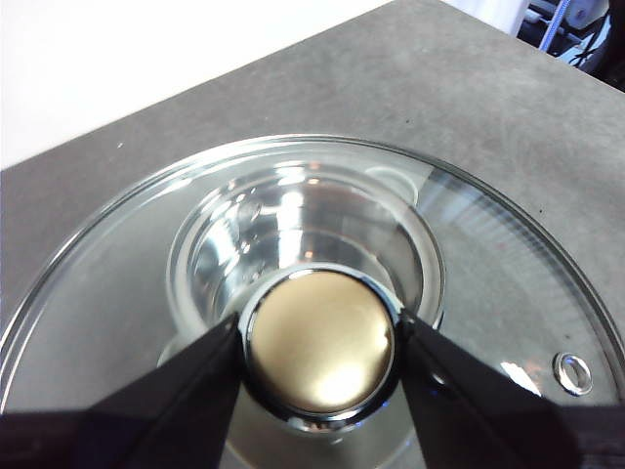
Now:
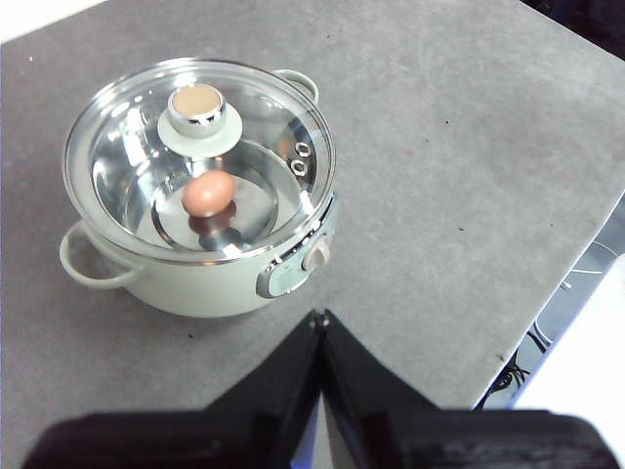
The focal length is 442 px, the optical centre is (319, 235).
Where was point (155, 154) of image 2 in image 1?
[246, 249]
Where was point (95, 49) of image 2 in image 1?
[181, 135]
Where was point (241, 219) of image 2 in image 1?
hidden
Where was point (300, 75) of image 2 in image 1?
[397, 172]
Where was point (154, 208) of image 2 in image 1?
hidden
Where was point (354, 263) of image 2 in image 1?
hidden
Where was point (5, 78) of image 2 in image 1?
[95, 164]
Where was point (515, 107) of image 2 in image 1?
[612, 196]
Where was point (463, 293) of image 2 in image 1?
hidden
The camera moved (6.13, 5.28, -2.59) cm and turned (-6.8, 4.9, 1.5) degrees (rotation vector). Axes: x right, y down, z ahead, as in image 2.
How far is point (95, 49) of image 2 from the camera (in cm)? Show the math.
Match in image 1: (181, 135)
Lens distortion: small
Without the rotation = (181, 135) rotated by (6.8, -4.9, -1.5) degrees = (129, 78)
Disparity in x = 129 - 95 = 34 px
Pixels from centre = 129 - 319 = -190 px
Depth = (focal length * move right - pixels from centre * move ahead) / disparity = (442 * 6.13 - (-190) * (-2.59)) / 34 = (2709.46 - 492.1) / 34 = 2217.36 / 34 = 65.2 cm
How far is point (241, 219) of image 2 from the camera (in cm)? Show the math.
Match in image 1: hidden, so can't triangulate
Depth by eye: about 51.6 cm
